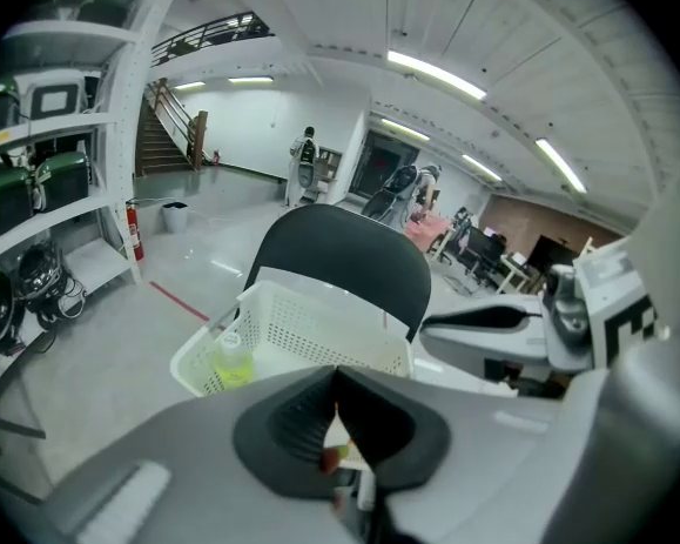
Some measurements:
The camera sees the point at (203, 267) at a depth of 1.159 metres.
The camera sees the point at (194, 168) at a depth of 2.789 metres.
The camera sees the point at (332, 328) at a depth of 0.380 metres.
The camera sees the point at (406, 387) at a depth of 0.070 metres.
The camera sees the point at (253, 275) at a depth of 0.421 metres.
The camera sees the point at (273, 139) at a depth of 3.466 metres.
